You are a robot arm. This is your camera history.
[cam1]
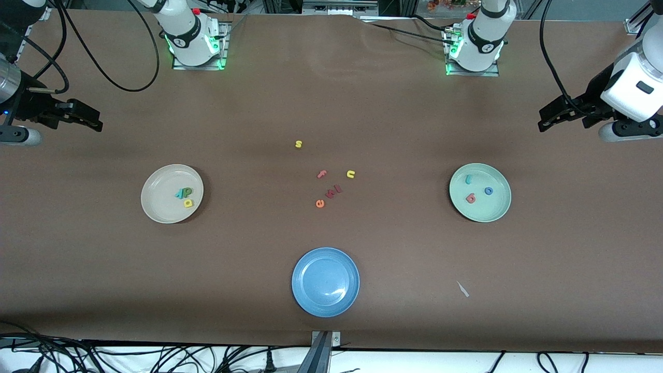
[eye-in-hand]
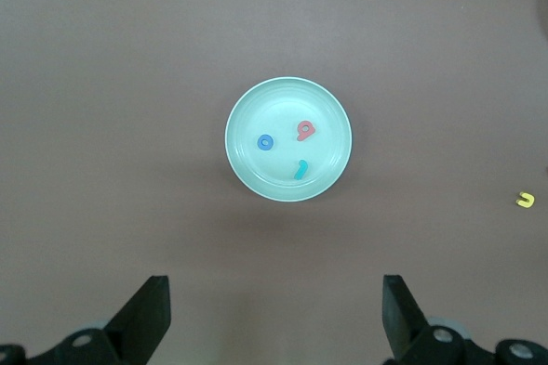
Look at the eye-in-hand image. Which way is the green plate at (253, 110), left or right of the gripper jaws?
Left.
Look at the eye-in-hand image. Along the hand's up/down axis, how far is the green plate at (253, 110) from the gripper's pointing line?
Up 83 millimetres.
